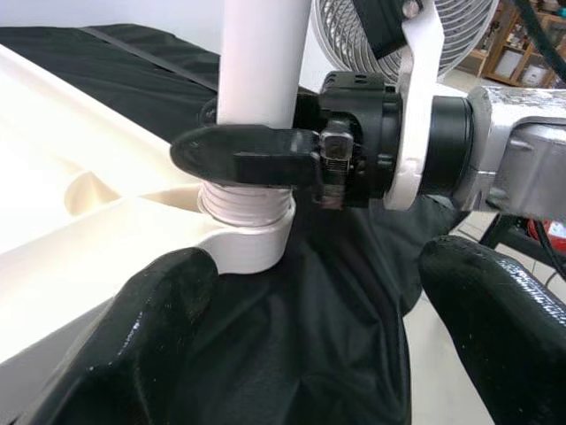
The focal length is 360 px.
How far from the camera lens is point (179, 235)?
15.5 cm

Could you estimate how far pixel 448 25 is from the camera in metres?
0.446

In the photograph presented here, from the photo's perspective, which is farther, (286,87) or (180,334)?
(286,87)

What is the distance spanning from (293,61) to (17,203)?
0.161 meters

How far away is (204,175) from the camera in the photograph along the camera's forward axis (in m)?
0.148

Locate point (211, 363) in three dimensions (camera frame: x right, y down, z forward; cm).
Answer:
(-3.1, 6.3, 15.2)

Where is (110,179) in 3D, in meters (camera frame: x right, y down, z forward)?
(-0.096, -0.019, 0.196)

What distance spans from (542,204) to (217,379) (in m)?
0.148

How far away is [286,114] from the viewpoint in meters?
0.149

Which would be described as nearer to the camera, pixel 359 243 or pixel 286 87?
pixel 286 87

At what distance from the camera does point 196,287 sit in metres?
0.085

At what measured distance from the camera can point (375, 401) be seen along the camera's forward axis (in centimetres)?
15.8

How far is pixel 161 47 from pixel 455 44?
37.5 centimetres

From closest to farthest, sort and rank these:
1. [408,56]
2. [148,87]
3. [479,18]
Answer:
[408,56], [148,87], [479,18]

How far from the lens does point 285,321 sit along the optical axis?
6.83 inches

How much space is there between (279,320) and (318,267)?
0.043 m

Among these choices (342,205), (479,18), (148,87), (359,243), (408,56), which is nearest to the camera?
(408,56)

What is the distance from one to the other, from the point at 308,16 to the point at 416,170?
0.232 ft

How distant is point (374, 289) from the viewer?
0.201 m

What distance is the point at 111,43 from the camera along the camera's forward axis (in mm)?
431

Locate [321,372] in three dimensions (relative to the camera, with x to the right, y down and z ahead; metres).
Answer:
(0.016, 0.069, 0.157)

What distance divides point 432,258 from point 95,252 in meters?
0.121

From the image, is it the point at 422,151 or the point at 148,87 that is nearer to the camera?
the point at 422,151
